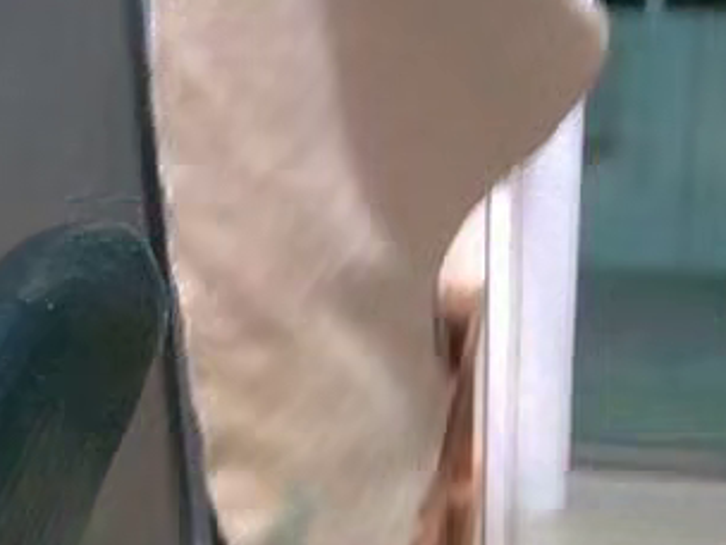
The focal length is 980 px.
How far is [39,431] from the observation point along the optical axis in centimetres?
7.3

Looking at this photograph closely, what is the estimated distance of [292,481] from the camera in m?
0.338

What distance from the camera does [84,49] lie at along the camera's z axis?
250 mm

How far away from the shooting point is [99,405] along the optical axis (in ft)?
0.285

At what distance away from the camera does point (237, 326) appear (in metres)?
0.296

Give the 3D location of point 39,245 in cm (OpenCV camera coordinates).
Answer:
(-3.0, -0.3, 9.0)

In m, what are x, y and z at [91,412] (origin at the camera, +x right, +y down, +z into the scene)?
(-0.023, 0.012, 0.085)

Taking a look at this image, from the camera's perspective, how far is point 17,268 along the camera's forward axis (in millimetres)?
83

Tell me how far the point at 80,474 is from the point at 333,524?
0.296 m

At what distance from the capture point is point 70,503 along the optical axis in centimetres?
8.2

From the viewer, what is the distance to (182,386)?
0.941 ft

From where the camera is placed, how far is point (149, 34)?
0.243 meters

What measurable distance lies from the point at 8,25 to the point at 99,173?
4.5 cm

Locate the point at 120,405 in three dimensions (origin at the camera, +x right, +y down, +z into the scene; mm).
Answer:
(-23, 12, 94)

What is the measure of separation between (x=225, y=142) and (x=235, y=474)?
106 millimetres

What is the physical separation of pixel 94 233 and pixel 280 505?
0.824ft
